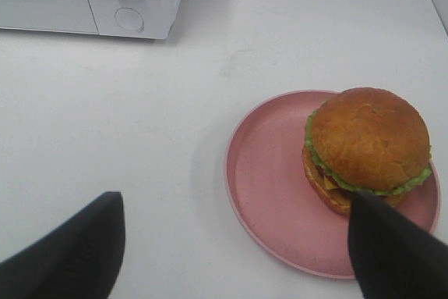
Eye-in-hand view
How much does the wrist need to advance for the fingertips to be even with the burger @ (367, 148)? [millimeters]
Roughly 191 millimeters.
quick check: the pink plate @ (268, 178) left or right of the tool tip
Right.
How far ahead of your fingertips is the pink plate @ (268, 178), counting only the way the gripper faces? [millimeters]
Roughly 252 millimeters.
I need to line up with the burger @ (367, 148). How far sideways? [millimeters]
112 millimeters to the right.
